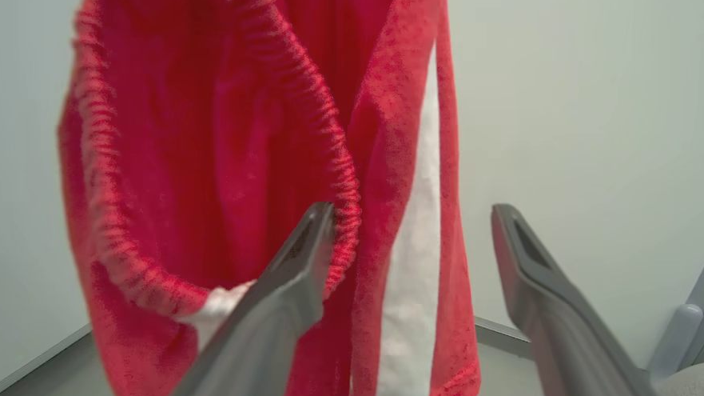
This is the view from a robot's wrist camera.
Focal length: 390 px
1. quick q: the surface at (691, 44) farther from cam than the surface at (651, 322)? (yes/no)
no
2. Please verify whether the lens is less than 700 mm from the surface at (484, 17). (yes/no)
yes
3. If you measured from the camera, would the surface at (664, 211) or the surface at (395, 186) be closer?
In the depth comparison of the surface at (664, 211) and the surface at (395, 186), the closer one is the surface at (395, 186).
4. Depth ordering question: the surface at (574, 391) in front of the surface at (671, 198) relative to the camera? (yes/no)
yes
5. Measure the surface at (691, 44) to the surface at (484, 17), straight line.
The vector from the surface at (691, 44) to the surface at (484, 17) has a length of 273 mm.
